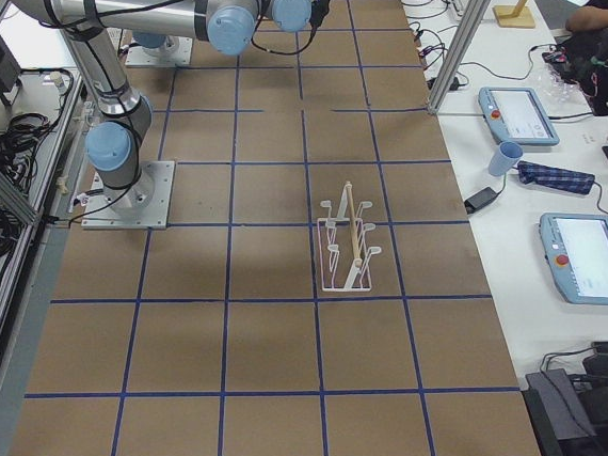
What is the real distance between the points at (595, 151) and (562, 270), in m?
0.585
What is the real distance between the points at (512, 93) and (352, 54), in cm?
63.7
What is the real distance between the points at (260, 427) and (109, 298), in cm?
51.9
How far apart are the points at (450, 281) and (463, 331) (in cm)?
14.1
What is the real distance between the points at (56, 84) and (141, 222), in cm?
183.0
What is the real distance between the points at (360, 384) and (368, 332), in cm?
13.4
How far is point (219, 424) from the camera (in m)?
0.910
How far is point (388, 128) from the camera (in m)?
1.369
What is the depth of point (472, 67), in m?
1.643
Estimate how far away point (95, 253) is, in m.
1.132
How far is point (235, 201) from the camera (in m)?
1.222
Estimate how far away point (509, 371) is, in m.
0.966
